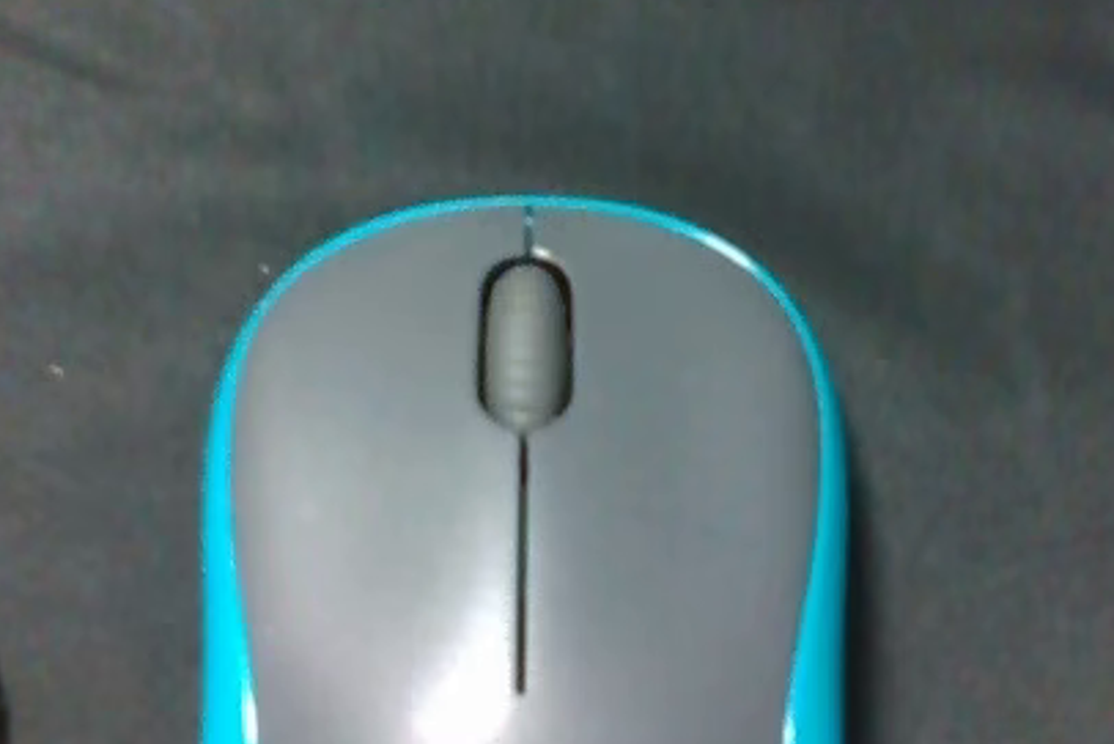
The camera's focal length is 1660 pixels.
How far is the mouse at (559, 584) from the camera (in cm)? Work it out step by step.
True size: about 5.4 cm
Edge pixels: (204, 584), (846, 584)
Apparent size = 846 - 204 = 642 px
Distance from the camera = focal length * true size / apparent size = 1660 * 5.4 / 642 = 14.0 cm
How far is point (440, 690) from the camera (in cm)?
13.1
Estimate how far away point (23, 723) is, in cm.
16.1
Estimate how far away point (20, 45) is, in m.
0.18
